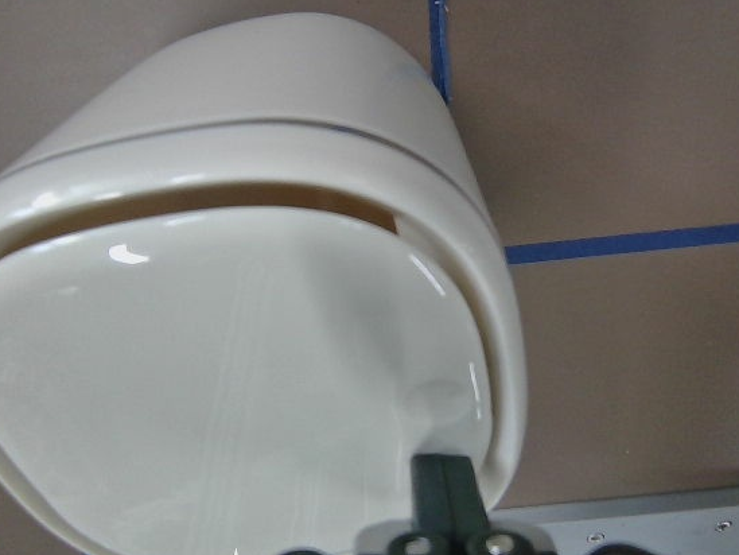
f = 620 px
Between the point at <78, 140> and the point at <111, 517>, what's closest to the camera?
the point at <78, 140>

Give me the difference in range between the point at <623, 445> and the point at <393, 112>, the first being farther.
19.9 centimeters

